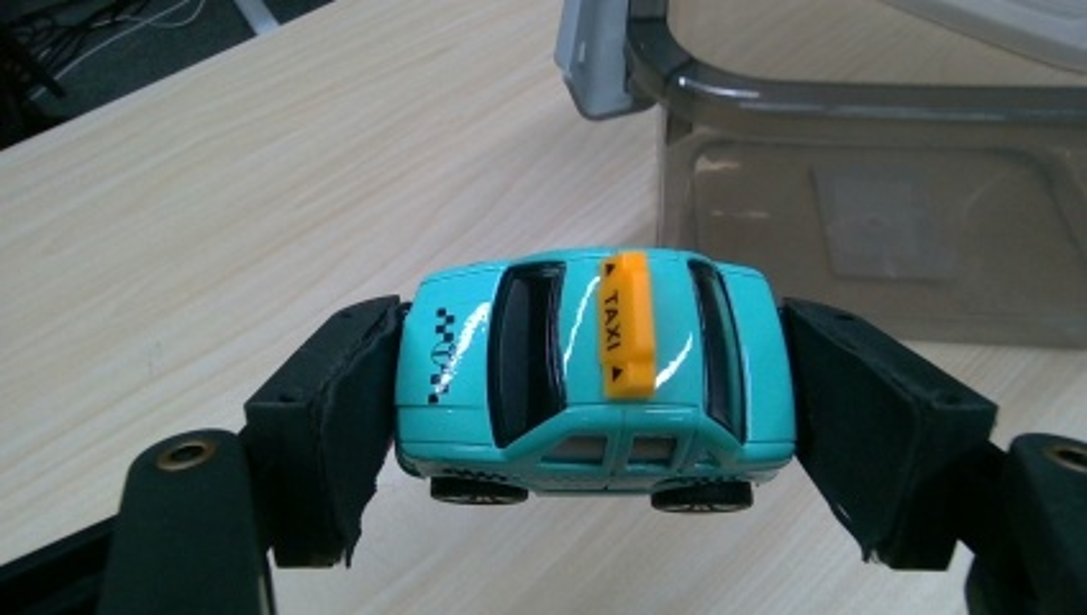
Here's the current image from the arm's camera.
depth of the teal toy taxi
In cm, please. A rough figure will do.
7 centimetres

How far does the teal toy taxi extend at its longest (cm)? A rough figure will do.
5 centimetres

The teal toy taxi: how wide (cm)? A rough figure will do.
3 centimetres

